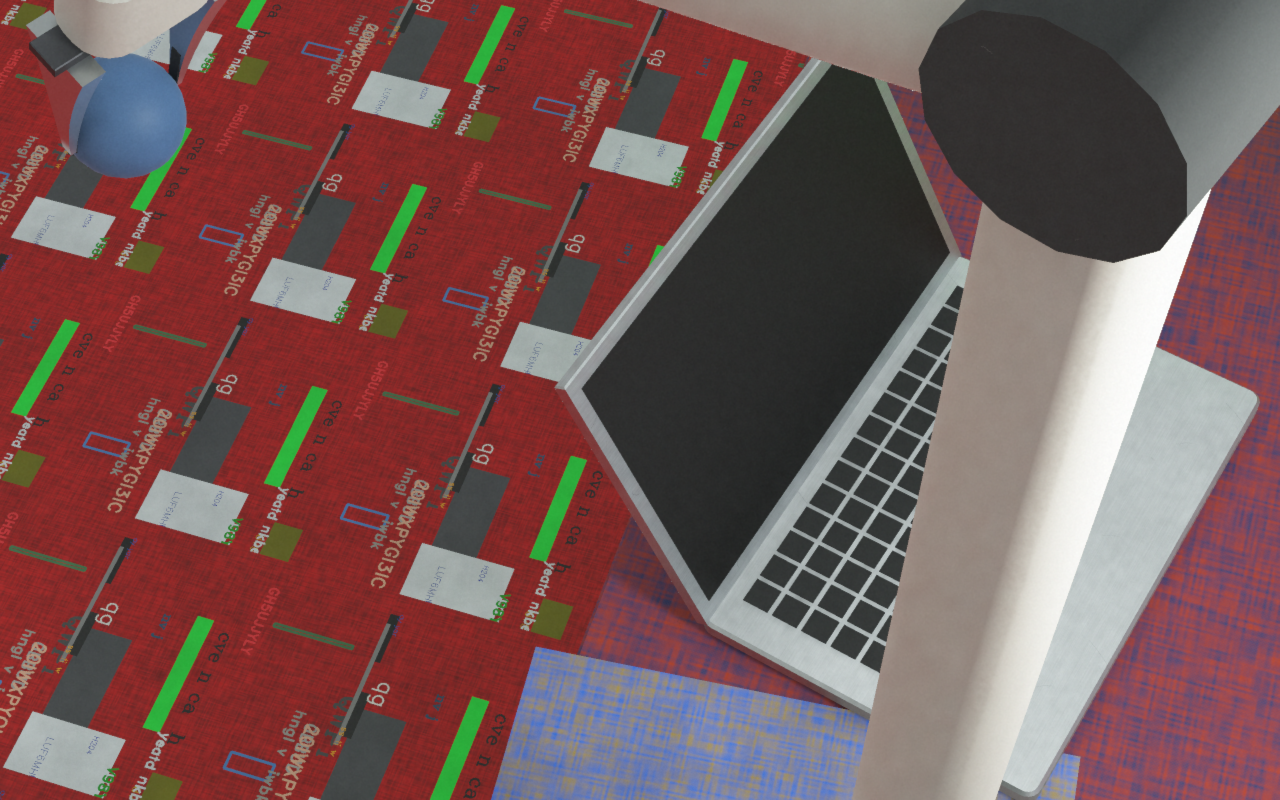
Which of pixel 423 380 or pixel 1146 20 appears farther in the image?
pixel 423 380

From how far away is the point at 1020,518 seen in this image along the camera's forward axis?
71.1 cm

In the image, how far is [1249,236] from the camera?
4.718 ft

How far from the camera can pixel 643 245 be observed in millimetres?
2448

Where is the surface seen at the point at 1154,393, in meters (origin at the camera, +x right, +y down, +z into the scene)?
(0.311, -0.004, 1.353)

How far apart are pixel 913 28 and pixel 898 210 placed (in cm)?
78.7

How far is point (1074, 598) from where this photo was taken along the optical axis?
4.183 ft

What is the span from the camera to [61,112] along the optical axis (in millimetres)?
964

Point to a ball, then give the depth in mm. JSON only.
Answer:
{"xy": [131, 119], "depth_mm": 993}

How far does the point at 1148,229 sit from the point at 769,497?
0.758m

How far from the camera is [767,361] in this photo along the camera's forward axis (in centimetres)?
128.0

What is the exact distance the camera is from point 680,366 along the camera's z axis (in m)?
1.223

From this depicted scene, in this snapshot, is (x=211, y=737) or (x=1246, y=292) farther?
(x=211, y=737)

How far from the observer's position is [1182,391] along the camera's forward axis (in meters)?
1.354

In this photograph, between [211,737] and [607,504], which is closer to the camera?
[211,737]

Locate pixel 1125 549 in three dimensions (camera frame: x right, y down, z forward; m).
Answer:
(0.280, 0.086, 1.292)

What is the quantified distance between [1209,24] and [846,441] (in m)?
0.818

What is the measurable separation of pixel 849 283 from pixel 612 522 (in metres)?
0.952
